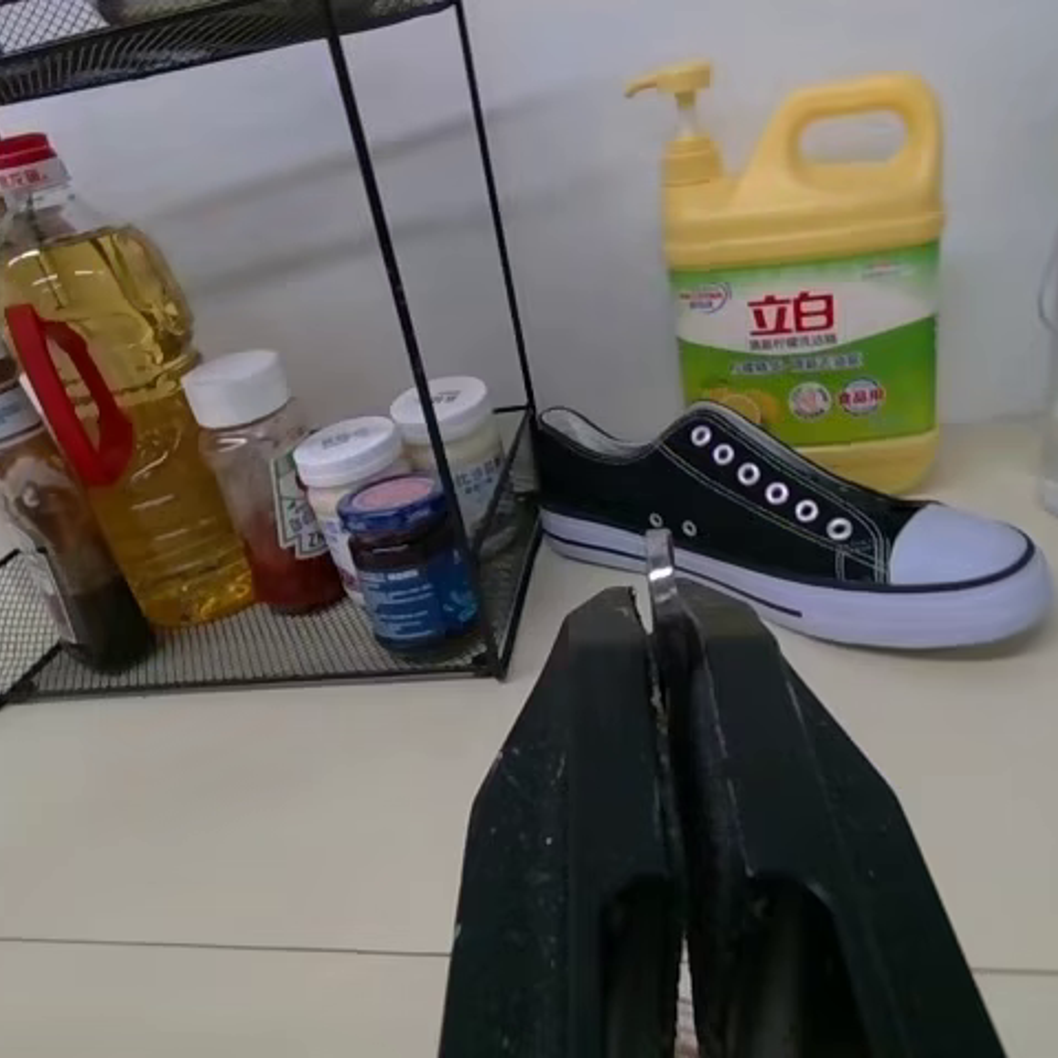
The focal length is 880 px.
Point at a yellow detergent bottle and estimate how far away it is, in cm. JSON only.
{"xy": [807, 274], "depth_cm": 45.5}
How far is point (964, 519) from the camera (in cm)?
39.6
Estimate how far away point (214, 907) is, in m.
0.337
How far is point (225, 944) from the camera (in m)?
0.320
